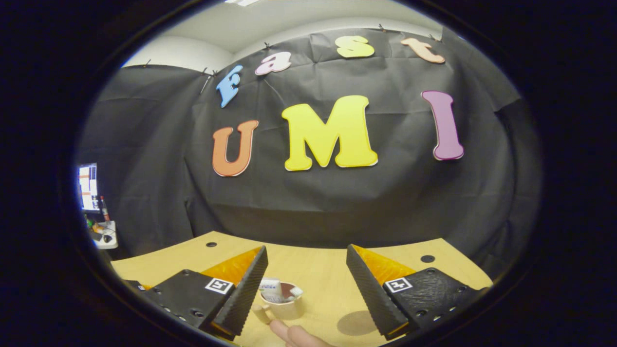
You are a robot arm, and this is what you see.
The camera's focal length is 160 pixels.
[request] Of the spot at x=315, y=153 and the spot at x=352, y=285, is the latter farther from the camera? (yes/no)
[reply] no
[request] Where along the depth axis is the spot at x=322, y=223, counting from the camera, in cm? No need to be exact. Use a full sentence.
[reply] Looking through the camera, the spot at x=322, y=223 is about 57 cm away.
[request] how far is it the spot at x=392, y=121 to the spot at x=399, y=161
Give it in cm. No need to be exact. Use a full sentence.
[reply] As the crow flies, the spot at x=392, y=121 to the spot at x=399, y=161 is 17 cm.
